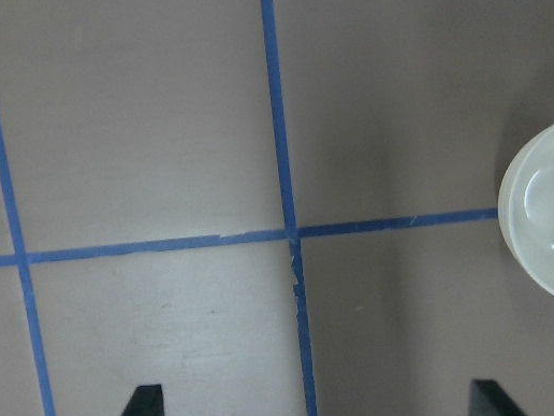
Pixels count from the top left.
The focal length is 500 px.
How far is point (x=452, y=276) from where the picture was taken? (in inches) 17.1 inches
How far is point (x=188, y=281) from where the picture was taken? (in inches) 17.2 inches
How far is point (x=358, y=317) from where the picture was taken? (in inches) 17.3 inches
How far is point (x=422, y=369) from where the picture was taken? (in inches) 17.5 inches
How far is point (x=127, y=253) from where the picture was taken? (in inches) 17.0 inches
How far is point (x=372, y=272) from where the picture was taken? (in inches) 17.1 inches
